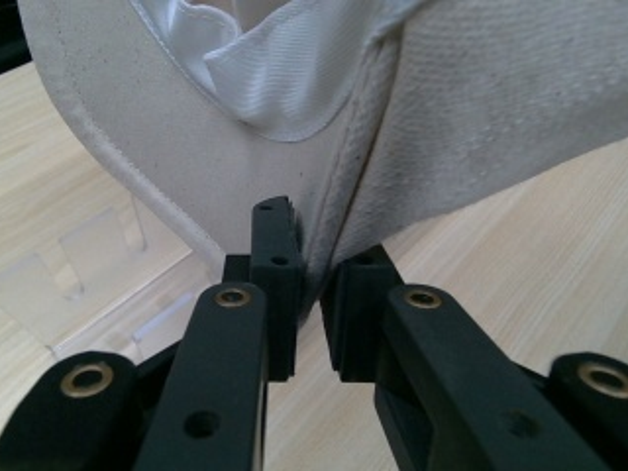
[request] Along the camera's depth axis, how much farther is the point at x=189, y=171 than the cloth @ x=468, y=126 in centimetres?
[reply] 8.5 centimetres, approximately.
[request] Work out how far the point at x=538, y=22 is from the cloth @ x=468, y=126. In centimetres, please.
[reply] Somewhere around 1.8 centimetres.
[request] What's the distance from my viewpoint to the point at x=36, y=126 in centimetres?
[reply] That's 33.0 centimetres.
